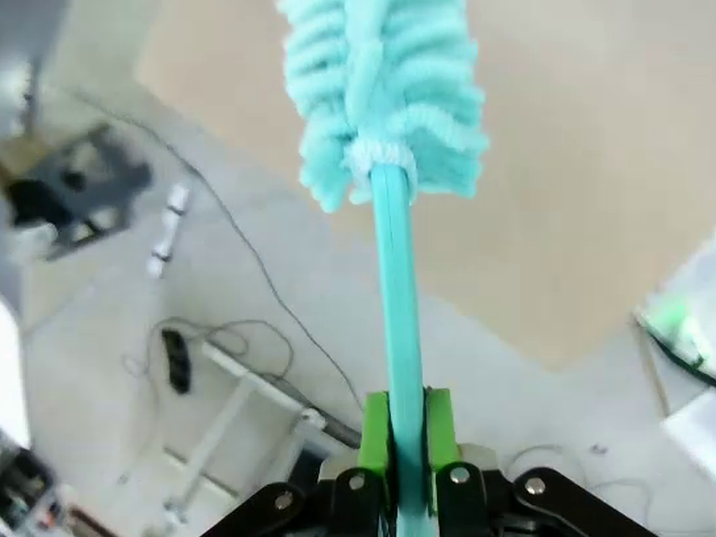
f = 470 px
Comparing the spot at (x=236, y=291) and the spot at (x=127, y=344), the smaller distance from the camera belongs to the spot at (x=236, y=291).
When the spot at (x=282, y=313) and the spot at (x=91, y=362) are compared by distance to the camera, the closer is the spot at (x=282, y=313).
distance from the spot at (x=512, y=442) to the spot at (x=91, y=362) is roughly 2.1 m
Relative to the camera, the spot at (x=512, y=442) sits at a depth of 1.7 m.
